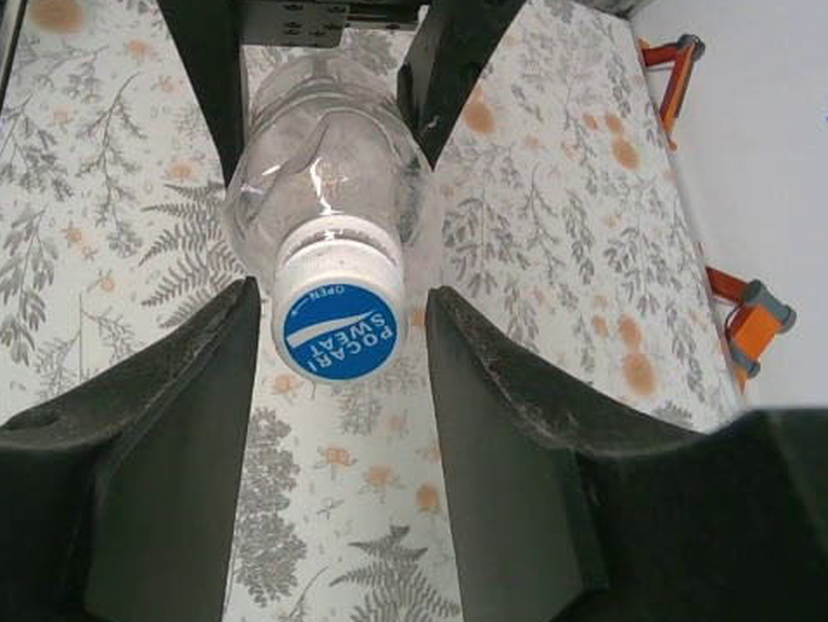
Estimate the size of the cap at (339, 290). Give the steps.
Real span ≈ 3.8 cm
Endpoints: (339, 215), (339, 383)
Span in the image = 383 - 215 = 168 px
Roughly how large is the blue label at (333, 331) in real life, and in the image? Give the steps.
Real span ≈ 2.4 cm
Endpoints: (283, 331), (397, 331)
Span in the image = 397 - 283 = 114 px
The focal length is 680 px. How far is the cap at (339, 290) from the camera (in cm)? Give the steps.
Distance = focal length × real span / span in the image = 680 × 3.8 / 168 = 15.4 cm
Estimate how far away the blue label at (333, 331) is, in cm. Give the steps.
Distance = focal length × real span / span in the image = 680 × 2.4 / 114 = 14.3 cm
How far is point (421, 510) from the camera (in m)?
0.493
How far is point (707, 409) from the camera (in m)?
0.660
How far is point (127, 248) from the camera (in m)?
0.485
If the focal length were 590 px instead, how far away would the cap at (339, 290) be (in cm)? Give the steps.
Distance = focal length × real span / span in the image = 590 × 3.8 / 168 = 13.3 cm
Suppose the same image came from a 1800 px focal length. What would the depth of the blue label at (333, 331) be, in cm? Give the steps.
Distance = focal length × real span / span in the image = 1800 × 2.4 / 114 = 37.9 cm
